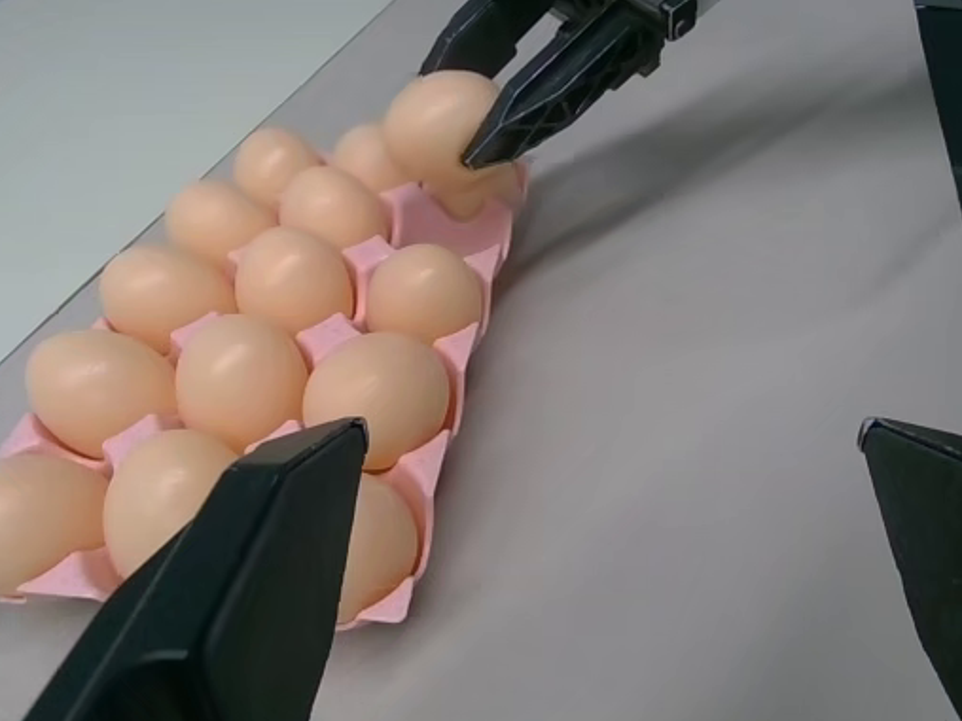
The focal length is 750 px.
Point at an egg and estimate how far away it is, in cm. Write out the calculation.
Location: (19, 513)
Opposite edges: (21, 455), (21, 583)
Size in pixels = 583 - 455 = 128 px
Physical size ≈ 3.5 cm
Distance = focal length * physical size / size in pixels = 750 * 3.5 / 128 = 20.5 cm
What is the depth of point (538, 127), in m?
0.265
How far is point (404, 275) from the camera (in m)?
0.239
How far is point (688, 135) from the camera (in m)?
0.377
